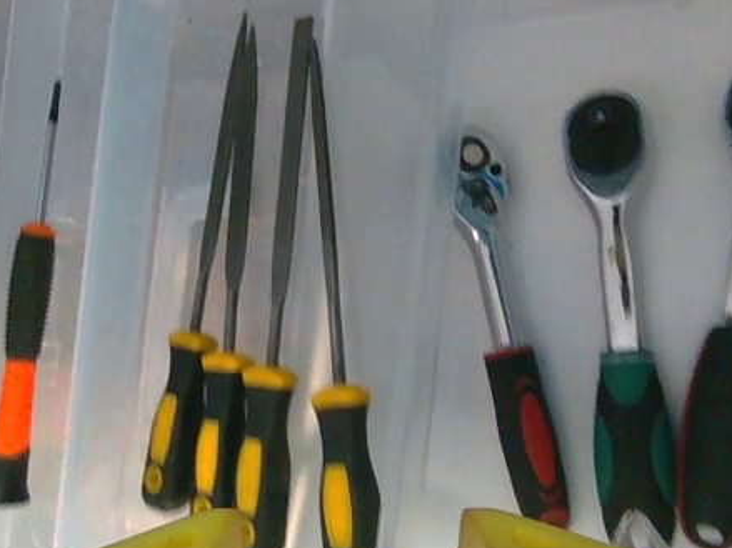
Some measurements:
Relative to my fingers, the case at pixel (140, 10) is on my left.
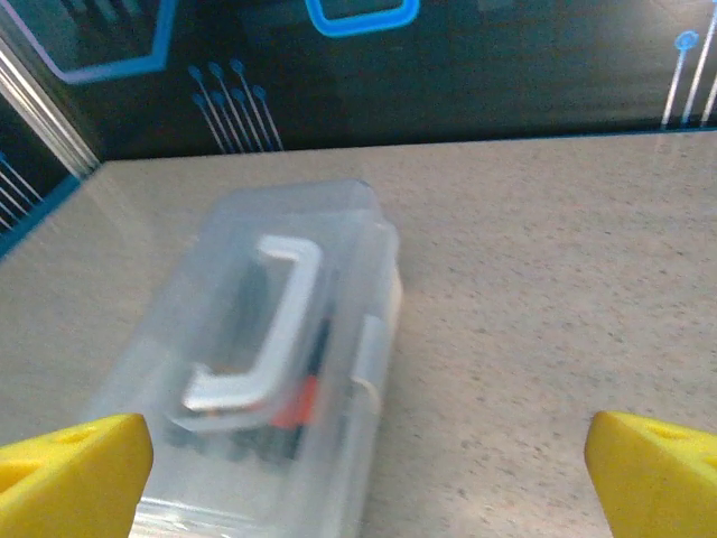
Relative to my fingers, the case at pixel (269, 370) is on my left.
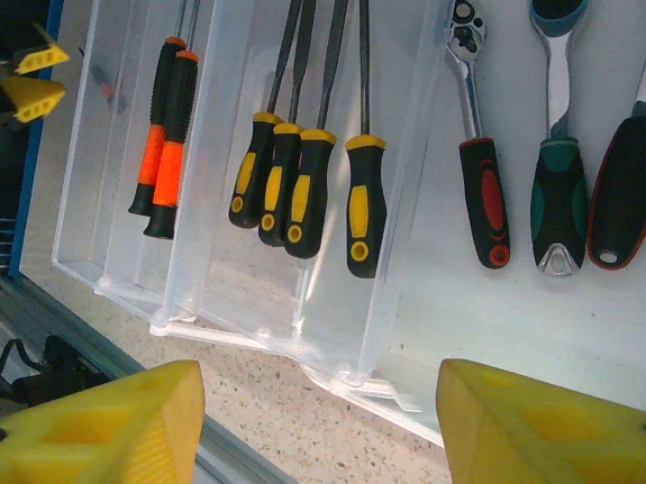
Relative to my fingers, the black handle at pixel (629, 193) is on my right.
